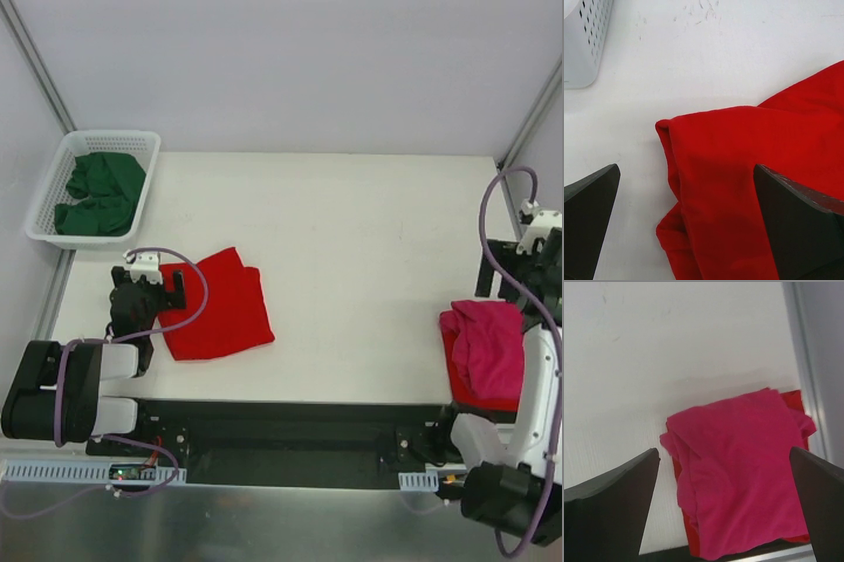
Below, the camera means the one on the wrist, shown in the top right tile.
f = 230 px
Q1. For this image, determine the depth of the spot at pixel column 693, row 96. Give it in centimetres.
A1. Estimated at 22.5 centimetres.

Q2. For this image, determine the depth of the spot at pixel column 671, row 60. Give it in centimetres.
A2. Estimated at 24.3 centimetres.

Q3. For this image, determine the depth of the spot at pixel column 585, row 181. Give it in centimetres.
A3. Estimated at 10.6 centimetres.

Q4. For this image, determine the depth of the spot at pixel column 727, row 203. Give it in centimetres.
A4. Estimated at 16.7 centimetres.

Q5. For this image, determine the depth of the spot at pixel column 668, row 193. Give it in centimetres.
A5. Estimated at 18.7 centimetres.

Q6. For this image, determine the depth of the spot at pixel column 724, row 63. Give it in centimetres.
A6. Estimated at 24.1 centimetres.

